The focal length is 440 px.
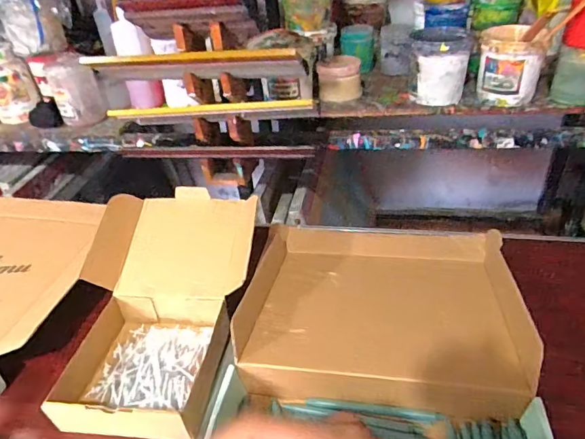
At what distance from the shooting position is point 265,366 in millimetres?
472

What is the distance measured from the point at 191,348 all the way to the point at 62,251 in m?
0.26

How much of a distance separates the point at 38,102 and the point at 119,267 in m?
0.62

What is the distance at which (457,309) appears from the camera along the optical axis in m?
0.55

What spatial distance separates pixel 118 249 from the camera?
0.60 meters

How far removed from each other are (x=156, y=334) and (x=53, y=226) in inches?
10.70

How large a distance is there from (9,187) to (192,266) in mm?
677

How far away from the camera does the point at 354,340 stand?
19.92 inches

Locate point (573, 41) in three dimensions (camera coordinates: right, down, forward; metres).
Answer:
(0.490, -0.311, 0.770)

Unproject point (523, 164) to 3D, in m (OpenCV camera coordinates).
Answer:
(0.809, -0.194, 1.544)

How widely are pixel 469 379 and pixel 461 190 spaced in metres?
1.29

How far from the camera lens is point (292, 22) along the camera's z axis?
95.4 cm

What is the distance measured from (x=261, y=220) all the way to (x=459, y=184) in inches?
40.36

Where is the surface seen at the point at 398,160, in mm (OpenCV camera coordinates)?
(382, -214, 1588)

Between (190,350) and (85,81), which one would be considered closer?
(190,350)

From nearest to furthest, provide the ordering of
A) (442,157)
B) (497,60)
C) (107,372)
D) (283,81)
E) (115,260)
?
(107,372) < (115,260) < (497,60) < (283,81) < (442,157)

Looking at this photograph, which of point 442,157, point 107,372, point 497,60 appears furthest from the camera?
point 442,157

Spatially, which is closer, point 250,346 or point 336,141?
point 250,346

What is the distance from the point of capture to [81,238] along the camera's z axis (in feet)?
2.18

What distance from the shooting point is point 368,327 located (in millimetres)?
530

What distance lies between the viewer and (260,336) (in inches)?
20.06

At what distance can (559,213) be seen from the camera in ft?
4.53

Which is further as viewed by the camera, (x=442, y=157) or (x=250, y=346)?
(x=442, y=157)
